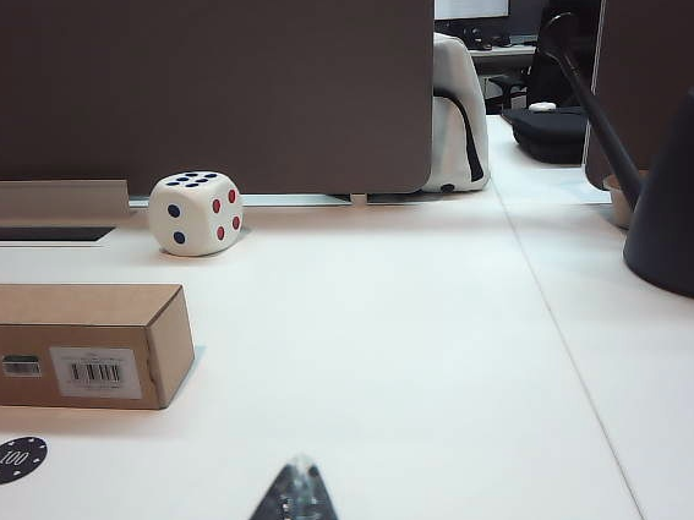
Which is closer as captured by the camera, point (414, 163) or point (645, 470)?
point (645, 470)

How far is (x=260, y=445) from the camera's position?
356 mm

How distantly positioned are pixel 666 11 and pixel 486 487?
1.918 ft

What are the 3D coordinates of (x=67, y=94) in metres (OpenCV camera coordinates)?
(-0.374, -0.222, 0.749)

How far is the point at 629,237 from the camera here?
0.57 metres

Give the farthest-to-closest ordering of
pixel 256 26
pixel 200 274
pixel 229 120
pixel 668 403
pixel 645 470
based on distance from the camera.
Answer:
pixel 229 120 → pixel 256 26 → pixel 200 274 → pixel 668 403 → pixel 645 470

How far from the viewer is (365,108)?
0.72 metres

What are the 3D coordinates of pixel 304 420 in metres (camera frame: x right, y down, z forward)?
(-0.029, 0.108, 0.377)

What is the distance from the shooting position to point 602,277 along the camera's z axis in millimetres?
552

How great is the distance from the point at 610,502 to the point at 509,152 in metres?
0.82

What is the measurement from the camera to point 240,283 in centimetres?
57.3

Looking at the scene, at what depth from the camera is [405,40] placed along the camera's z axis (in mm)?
684

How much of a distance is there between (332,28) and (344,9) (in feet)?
0.09

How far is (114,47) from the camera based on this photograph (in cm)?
71.8

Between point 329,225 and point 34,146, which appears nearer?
point 329,225

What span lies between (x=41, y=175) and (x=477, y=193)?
2.068 ft

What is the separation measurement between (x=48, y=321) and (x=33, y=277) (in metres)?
0.27

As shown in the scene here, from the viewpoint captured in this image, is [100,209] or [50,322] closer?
[50,322]

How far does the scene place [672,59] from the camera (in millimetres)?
641

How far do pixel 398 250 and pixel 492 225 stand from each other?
0.14 metres

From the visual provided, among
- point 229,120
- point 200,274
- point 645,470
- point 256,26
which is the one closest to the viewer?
point 645,470

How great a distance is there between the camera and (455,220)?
713mm

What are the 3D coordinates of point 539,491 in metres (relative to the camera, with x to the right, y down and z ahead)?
(0.107, 0.129, 0.313)
